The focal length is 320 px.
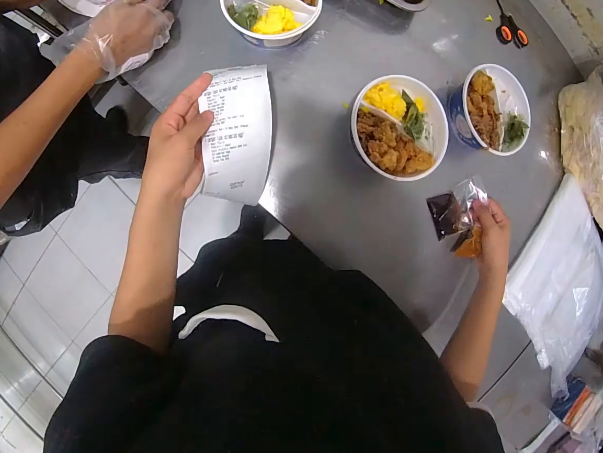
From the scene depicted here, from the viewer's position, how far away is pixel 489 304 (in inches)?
15.42

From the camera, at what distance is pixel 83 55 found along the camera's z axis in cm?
26.6

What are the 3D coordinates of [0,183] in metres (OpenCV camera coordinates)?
(-0.315, -0.040, 0.227)

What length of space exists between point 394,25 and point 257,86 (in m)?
0.281

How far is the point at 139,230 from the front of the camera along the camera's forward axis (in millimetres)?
289

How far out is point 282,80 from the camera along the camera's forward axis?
41.2 cm

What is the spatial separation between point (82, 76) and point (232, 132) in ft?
0.633

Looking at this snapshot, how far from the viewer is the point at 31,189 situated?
0.361 meters

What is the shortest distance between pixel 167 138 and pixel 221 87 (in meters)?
0.085

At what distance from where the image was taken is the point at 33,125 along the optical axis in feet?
0.796

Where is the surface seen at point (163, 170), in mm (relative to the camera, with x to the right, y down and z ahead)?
(-127, -51, 276)

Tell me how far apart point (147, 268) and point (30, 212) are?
10.95 inches

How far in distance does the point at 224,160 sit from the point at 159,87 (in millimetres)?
204

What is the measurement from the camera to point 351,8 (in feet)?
1.328

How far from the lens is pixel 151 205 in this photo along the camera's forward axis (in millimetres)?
284

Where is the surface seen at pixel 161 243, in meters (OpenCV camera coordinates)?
(-0.140, 0.018, 0.301)

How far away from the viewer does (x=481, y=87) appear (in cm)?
35.7
